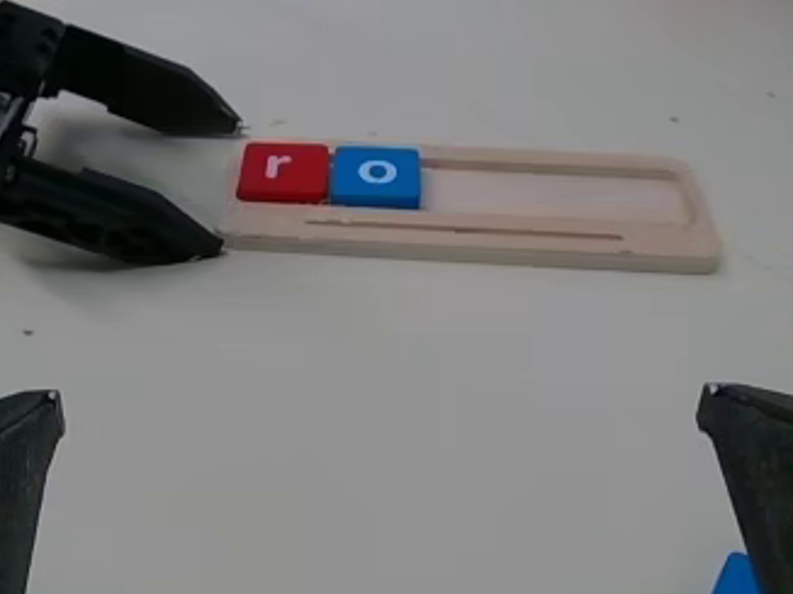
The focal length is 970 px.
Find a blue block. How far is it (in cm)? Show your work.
Position in the image: (378, 178)
Edge pixels: (332, 177), (422, 177)
Apparent size = 422 − 332 = 90 px
Actual size ≈ 3.3 cm
Depth = focal length × actual size ÷ apparent size = 970 × 3.3 ÷ 90 = 35.6 cm
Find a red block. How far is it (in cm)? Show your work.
Position in the image: (290, 174)
Edge pixels: (242, 171), (330, 175)
Apparent size = √((330 − 242)² + (175 − 171)²) = 88 px
Actual size ≈ 3.2 cm
Depth = focal length × actual size ÷ apparent size = 970 × 3.2 ÷ 88 = 35.3 cm
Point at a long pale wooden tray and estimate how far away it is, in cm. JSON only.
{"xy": [594, 244], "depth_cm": 32.3}
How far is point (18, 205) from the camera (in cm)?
30.9
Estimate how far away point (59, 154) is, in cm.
37.3
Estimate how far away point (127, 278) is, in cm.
31.5
